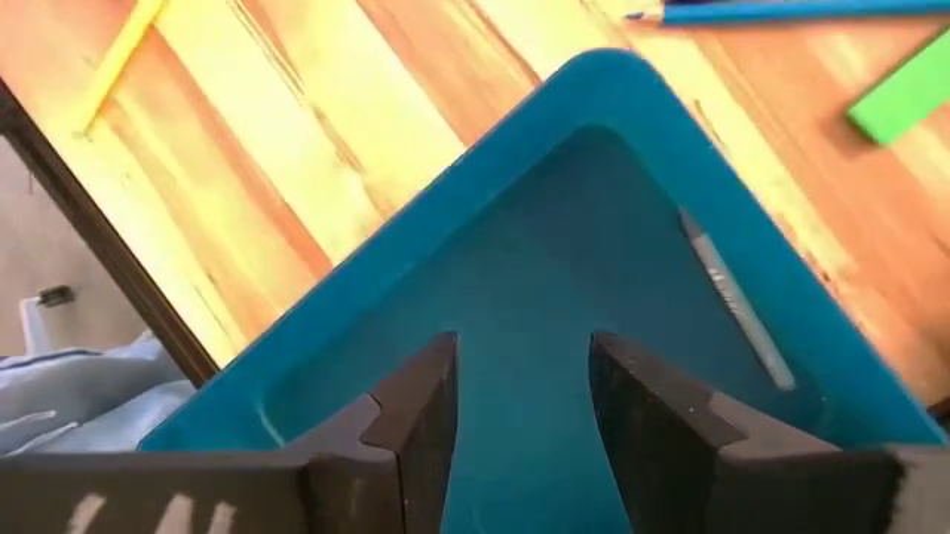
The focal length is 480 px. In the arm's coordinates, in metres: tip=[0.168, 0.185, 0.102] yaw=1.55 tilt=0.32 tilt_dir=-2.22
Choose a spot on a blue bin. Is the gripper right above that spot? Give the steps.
Blue bin: at (532, 254)
Where the gripper would land: (573, 268)
Gap right in the image: about -0.018 m
Gap up in the image: about 0.006 m
Image right, in the arm's axes = (cos(yaw), sin(yaw)) = (cos(1.55), sin(1.55)) = (0.021, 1.000)
Image up, in the arm's axes = (-sin(yaw), cos(yaw)) = (-1.000, 0.021)
Move = gap right * image right + gap up * image up = -0.018 * (0.021, 1.000) + 0.006 * (-1.000, 0.021) = (-0.006, -0.018) m
Goal = tip + move = (0.168, 0.185) + (-0.006, -0.018) = (0.162, 0.167) m
Length of the move = sqrt((-0.006)^2 + (-0.018)^2) = 0.019 m
Lined up (within 0.02 m)? 0.019 < 0.02, so yes
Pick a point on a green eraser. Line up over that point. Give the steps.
Green eraser: at (912, 91)
Where the gripper would land: (573, 268)
Gap right in the image: about 0.122 m
Gap up in the image: about 0.072 m
Image right, in the arm's axes = (cos(yaw), sin(yaw)) = (cos(1.55), sin(1.55)) = (0.021, 1.000)
Image up, in the arm's axes = (-sin(yaw), cos(yaw)) = (-1.000, 0.021)
Move = gap right * image right + gap up * image up = 0.122 * (0.021, 1.000) + 0.072 * (-1.000, 0.021) = (-0.069, 0.124) m
Goal = tip + move = (0.168, 0.185) + (-0.069, 0.124) = (0.099, 0.309) m
Length of the move = sqrt((-0.069)^2 + 0.124^2) = 0.142 m
Already lined up (within 0.02 m)? 0.142 >= 0.02, so no
